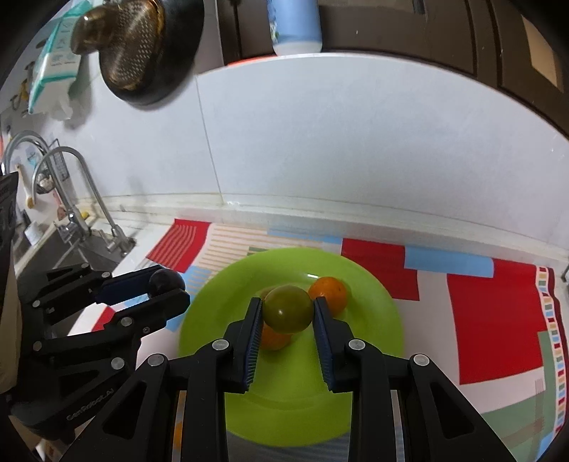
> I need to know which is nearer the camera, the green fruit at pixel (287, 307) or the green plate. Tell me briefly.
Going with the green fruit.
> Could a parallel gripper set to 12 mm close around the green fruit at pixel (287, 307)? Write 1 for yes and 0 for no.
0
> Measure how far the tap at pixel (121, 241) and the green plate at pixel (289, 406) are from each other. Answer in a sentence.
My estimate is 408 mm.
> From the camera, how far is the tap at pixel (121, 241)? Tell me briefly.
Estimated at 342 mm.
